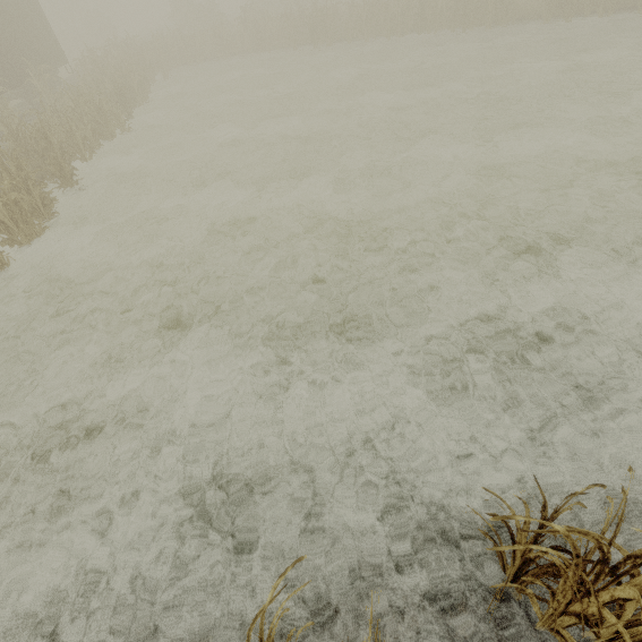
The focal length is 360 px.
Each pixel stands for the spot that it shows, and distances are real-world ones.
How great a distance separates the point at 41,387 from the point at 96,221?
5.41 metres

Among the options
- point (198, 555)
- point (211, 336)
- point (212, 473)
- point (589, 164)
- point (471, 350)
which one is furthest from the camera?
point (589, 164)

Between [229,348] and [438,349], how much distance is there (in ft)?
9.10

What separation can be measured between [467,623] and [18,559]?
12.7ft

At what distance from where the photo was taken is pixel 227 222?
7890 mm

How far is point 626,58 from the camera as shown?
11.9m

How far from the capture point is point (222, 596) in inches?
111

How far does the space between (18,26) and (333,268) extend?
1764 cm

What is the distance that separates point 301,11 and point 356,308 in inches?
960

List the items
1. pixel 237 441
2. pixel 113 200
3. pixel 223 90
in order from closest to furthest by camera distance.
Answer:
pixel 237 441
pixel 113 200
pixel 223 90

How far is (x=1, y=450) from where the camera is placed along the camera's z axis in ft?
13.7

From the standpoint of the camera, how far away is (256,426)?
157 inches

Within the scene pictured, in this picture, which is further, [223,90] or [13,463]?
[223,90]

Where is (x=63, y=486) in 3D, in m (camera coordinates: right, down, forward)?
(-2.75, 1.76, 3.72)

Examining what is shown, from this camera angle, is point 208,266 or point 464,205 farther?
point 464,205

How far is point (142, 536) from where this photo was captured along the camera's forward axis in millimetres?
3211

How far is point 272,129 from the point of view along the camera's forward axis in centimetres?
1219

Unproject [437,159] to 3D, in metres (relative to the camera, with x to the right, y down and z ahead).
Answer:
(2.78, -3.89, 8.90)

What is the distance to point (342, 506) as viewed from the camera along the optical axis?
3.21 m

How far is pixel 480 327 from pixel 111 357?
5136 mm

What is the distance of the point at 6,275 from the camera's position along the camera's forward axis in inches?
289

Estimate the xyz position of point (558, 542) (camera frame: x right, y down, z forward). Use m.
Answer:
(1.80, 1.68, 2.81)
